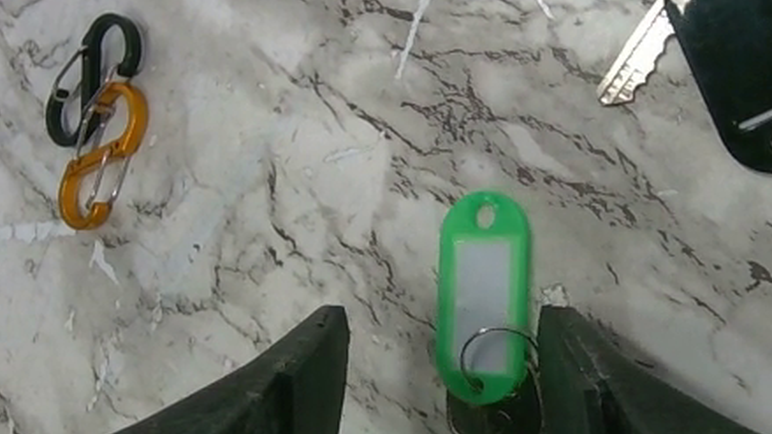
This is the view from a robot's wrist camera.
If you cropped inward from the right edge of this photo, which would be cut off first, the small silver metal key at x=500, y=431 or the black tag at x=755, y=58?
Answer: the black tag
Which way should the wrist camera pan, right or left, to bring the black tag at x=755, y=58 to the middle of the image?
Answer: right
